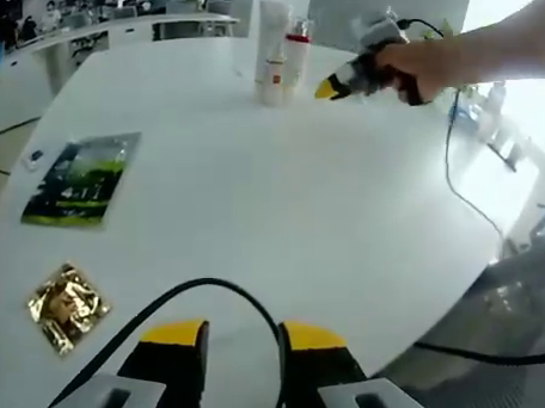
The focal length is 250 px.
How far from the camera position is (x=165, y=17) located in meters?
1.842

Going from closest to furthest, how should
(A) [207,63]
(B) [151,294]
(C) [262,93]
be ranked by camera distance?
(B) [151,294] → (C) [262,93] → (A) [207,63]

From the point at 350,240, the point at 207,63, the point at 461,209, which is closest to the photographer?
the point at 350,240

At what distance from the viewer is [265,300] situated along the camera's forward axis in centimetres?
17.9

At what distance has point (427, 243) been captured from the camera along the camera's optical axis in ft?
0.823

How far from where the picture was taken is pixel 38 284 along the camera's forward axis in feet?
0.445

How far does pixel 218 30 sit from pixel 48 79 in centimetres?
189.6

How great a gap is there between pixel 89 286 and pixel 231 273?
116mm

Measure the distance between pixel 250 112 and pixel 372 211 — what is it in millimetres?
240

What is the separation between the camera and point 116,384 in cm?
5.1

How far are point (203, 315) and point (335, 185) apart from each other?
0.663 ft

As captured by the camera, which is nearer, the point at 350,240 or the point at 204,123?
the point at 350,240

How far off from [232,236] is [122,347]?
0.419 feet

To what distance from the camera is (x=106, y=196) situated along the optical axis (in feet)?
0.705

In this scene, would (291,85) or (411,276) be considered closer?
(411,276)

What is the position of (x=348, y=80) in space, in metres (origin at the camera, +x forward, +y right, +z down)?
(0.326, 0.114, -0.178)

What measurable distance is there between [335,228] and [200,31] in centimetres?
303.3

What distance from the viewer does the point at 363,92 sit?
13.60 inches

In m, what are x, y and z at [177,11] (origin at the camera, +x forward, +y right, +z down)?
(2.390, -1.140, -2.516)

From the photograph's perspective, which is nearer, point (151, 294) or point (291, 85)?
point (151, 294)

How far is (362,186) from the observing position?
298 mm

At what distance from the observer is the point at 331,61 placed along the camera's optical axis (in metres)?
0.837

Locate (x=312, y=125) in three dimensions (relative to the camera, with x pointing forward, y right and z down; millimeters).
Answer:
(386, 65, -124)
